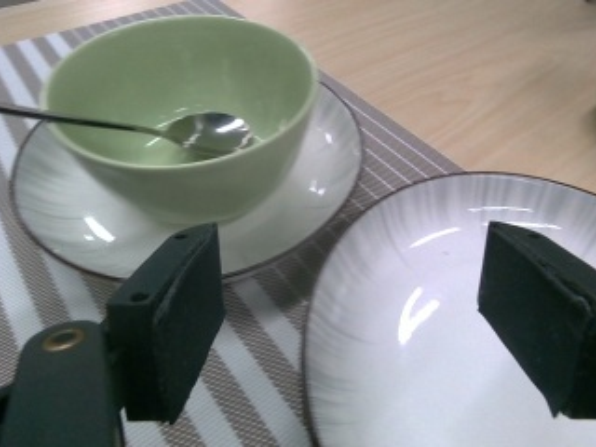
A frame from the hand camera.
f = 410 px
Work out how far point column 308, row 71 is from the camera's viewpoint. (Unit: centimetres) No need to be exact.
Maybe 20 centimeters.

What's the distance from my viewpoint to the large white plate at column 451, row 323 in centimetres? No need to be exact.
Around 18 centimeters.

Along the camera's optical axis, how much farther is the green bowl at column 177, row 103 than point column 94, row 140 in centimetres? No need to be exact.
5 centimeters farther.

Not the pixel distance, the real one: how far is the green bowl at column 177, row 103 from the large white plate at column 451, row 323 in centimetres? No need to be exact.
~19 centimeters

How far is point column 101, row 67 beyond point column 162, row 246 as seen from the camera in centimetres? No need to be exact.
Point column 101, row 67 is farther by 12 centimeters.

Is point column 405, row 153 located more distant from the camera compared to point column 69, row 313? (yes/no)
yes

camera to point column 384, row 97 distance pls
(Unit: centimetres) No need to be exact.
I'd estimate 31 centimeters.

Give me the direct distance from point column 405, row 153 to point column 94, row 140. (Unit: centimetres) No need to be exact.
I get 18 centimeters.

